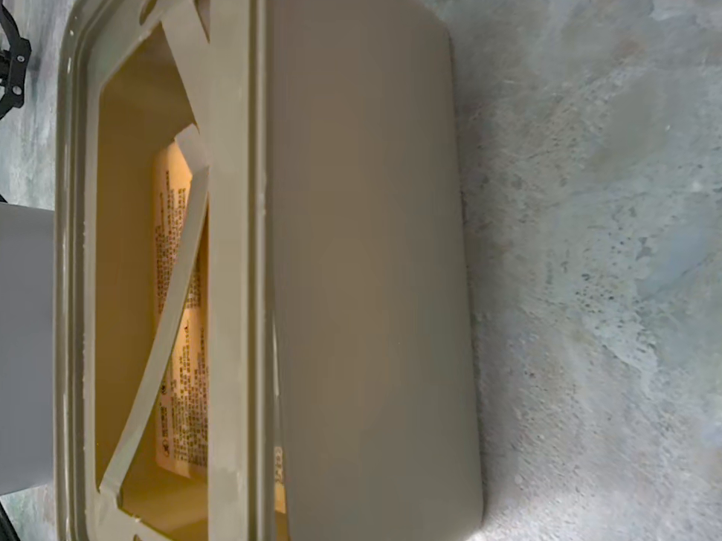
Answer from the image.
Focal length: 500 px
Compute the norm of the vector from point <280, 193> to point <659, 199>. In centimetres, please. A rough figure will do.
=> About 10 cm
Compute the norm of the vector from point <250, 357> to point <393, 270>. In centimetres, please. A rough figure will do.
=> About 6 cm
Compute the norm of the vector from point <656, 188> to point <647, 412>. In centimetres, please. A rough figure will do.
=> About 5 cm
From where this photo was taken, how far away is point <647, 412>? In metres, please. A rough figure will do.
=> About 0.15 m
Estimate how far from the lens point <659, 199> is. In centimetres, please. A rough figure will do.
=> About 15 cm
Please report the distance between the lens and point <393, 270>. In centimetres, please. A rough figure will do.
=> About 15 cm
